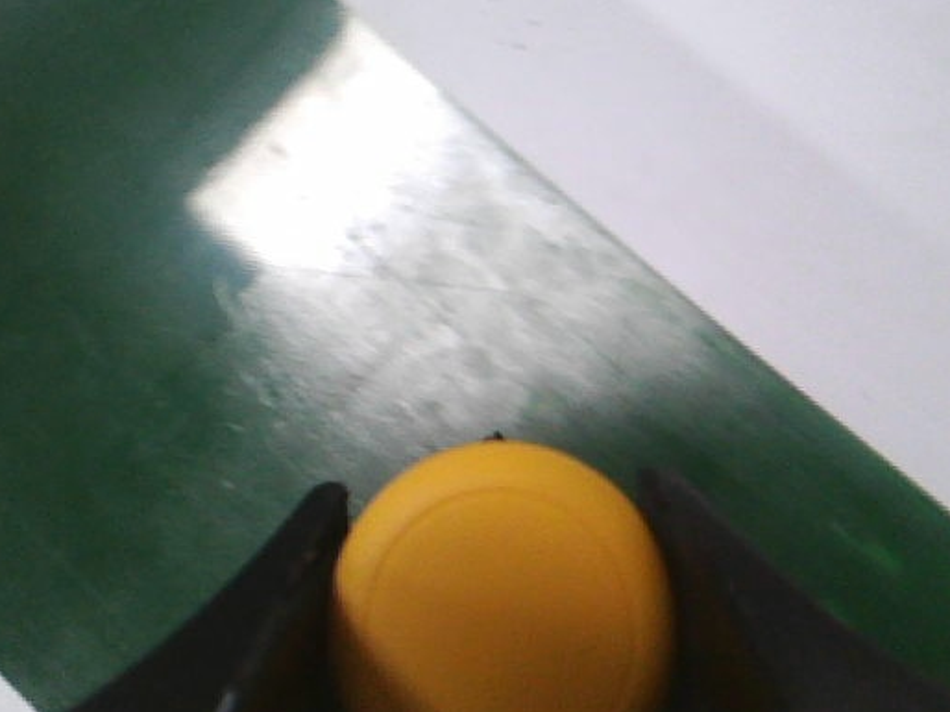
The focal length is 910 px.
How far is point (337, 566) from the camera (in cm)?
9.9
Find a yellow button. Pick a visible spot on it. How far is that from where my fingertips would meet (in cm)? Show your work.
Where the fingertips would meet: at (511, 552), depth ~ 11.7 cm
Yellow button: at (503, 601), depth ~ 9.3 cm
Ahead = object depth - fingertip depth = 9.3 - 11.7 = -2.4 cm
Right of the fingertips ~ -0.1 cm
Down from the fingertips ~ -0.2 cm
Distance = sqrt(ahead**2 + right**2 + down**2) = sqrt((-2.4)**2 + (-0.1)**2 + (-0.2)**2) = 2.4 cm
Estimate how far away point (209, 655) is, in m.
0.076
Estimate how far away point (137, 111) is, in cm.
20.4
